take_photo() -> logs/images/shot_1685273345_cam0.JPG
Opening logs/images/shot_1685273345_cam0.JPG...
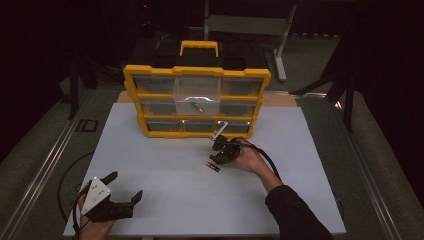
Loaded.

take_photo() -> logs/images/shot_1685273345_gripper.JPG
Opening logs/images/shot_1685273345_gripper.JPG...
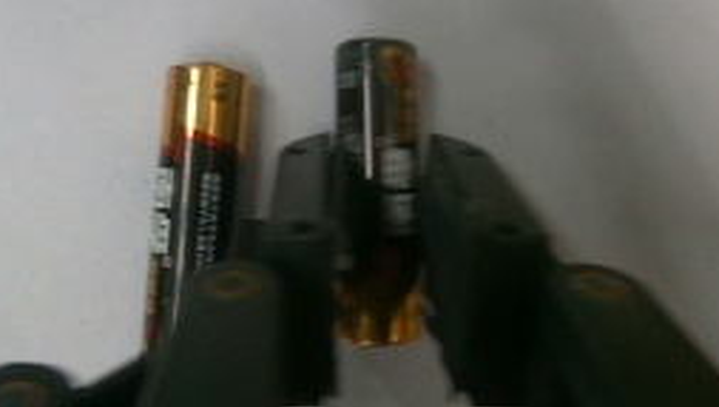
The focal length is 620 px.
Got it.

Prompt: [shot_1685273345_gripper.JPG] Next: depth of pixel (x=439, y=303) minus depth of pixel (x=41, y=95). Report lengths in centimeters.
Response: -2.4

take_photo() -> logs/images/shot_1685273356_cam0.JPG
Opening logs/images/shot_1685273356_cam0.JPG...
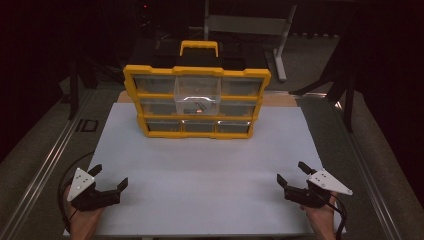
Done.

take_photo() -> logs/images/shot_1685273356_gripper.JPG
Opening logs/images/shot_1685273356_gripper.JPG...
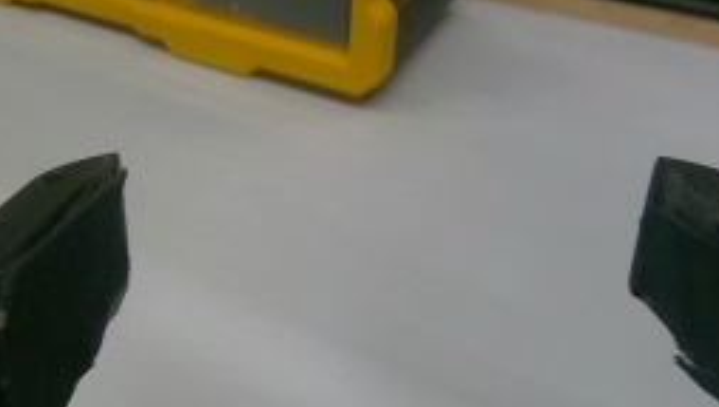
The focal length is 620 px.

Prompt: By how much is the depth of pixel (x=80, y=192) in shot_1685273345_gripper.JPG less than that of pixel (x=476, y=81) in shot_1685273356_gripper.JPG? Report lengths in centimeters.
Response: 23.5

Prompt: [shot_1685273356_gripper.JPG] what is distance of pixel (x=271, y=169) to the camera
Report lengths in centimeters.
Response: 27.5

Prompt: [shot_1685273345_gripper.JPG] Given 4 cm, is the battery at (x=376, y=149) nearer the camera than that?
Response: No

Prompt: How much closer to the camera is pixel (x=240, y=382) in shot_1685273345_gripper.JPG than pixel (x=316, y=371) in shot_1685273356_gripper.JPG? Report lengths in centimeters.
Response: 14.4

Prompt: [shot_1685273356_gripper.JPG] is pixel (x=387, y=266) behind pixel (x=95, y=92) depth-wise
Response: No

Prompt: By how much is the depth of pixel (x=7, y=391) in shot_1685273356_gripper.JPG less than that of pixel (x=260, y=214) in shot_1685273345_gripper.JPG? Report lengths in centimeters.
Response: 3.0

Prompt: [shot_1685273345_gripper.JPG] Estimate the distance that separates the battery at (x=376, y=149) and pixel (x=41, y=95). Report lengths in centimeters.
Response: 6.5

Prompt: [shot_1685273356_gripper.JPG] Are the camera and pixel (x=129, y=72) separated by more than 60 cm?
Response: No

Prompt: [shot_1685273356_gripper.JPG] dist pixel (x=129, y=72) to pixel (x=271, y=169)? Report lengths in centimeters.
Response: 11.9

